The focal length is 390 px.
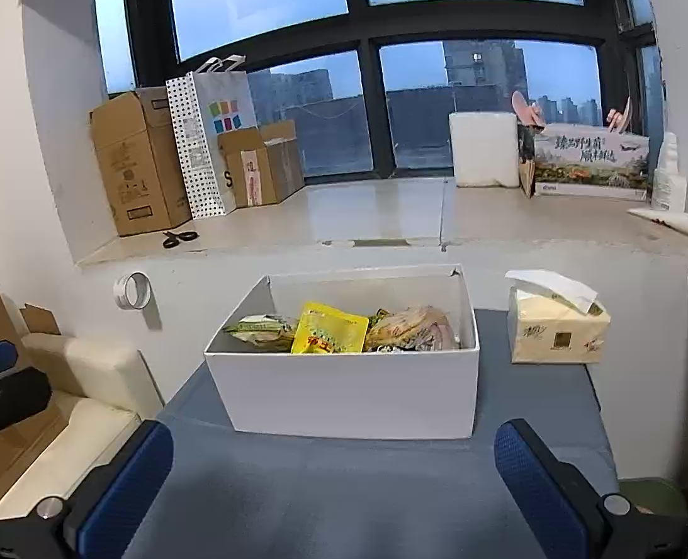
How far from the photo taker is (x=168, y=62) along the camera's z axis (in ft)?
3.643

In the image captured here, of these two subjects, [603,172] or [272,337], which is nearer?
[272,337]

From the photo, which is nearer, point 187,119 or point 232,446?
point 232,446

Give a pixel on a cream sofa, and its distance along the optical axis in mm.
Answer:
(80, 381), 910 mm

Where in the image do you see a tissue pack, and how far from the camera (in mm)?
(555, 328), 436 mm

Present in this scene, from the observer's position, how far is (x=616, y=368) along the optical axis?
0.577 m

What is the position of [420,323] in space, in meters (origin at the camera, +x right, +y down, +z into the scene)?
(0.091, 0.052, 0.453)

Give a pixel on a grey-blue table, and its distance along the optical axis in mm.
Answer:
(338, 558), 270 mm

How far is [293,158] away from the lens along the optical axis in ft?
3.538

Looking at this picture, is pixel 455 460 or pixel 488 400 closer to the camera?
pixel 455 460

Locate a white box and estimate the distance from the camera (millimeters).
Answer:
(350,394), 374 millimeters

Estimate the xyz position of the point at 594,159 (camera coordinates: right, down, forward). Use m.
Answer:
(0.558, -0.279, 0.704)

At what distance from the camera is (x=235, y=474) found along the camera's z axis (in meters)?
0.371

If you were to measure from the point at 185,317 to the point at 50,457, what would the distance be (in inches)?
20.74

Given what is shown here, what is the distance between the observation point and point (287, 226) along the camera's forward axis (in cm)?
76.5

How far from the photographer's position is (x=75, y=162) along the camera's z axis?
32.60 inches

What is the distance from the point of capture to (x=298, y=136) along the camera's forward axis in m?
1.150

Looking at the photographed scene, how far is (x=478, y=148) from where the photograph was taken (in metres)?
0.837

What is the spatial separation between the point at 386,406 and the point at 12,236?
4.067 ft

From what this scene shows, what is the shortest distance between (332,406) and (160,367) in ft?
2.329

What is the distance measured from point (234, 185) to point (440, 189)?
20.79 inches
